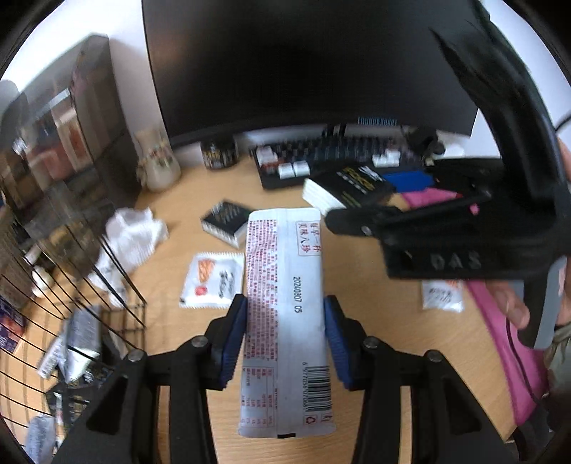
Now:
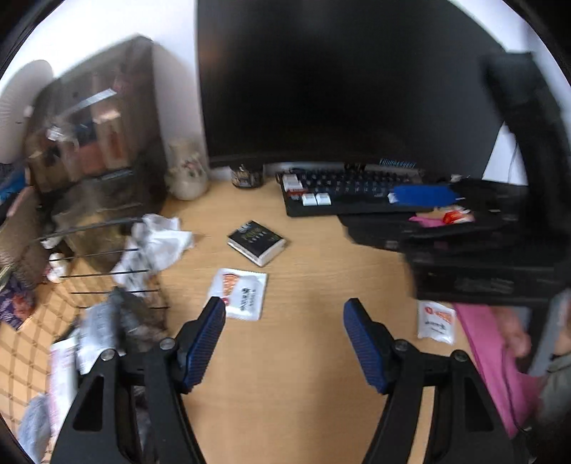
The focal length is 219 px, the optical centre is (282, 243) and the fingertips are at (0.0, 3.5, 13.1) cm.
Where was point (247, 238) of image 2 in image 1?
[221, 219]
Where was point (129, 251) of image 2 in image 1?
[104, 251]
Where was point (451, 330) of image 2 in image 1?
[459, 297]
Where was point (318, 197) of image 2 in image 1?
[295, 167]
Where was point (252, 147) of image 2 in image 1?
[215, 120]
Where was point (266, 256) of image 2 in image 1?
[241, 235]
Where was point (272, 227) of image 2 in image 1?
[246, 204]
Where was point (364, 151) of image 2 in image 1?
[342, 113]
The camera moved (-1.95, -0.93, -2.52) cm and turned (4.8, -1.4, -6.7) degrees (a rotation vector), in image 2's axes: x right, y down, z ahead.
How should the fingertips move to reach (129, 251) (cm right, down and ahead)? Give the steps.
Same point in image 1: (104, 251)
Lens distortion: too large to triangulate
Depth ≈ 24.2 cm
Right of the camera ≈ -20.6 cm
Down from the camera ≈ 1.1 cm
From the fingertips = (right, down, depth) − fingertips = (-20.6, 1.1, 24.2) − (0.0, 3.5, 13.1) = (-20.6, -2.4, 11.1) cm
Between the fingers? no
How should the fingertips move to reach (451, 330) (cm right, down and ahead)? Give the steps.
Same point in image 1: (459, 297)
Lens distortion: too large to triangulate
Depth ≈ 19.3 cm
Right of the camera ≈ 20.8 cm
Down from the camera ≈ 10.8 cm
From the fingertips = (right, down, depth) − fingertips = (20.8, 10.8, 19.3) − (0.0, 3.5, 13.1) = (20.8, 7.3, 6.2) cm
Between the fingers? no
